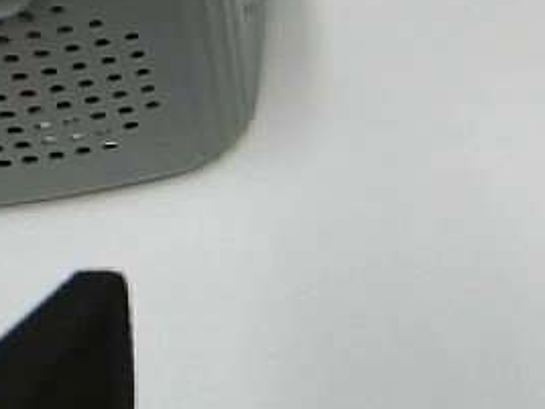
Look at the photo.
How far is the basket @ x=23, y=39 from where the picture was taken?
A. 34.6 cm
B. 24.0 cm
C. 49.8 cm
A.
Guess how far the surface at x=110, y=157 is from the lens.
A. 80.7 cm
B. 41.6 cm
B.
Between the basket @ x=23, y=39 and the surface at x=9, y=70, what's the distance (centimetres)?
1.7 cm
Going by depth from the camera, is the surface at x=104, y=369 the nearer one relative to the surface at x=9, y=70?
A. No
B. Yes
B.
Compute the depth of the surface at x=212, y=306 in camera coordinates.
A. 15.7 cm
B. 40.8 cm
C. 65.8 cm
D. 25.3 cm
B.
